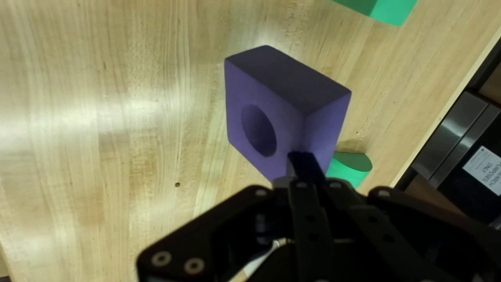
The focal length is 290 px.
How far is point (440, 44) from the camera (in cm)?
35.6
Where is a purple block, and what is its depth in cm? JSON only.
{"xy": [287, 103], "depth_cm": 15.4}
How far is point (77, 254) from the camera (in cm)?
34.6
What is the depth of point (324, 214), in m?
0.099
